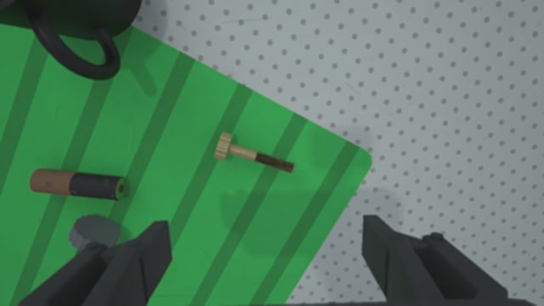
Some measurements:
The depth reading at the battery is 25.5 cm.
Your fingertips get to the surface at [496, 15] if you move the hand 18.5 cm right, 12.6 cm up and 13.1 cm forward.
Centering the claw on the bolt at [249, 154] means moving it 1.6 cm left and 1.5 cm up.
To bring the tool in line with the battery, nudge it left.
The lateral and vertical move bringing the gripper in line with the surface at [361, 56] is 7.8 cm right and 9.4 cm up.
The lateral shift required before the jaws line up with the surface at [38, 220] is 21.4 cm left.
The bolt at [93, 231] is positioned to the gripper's left.
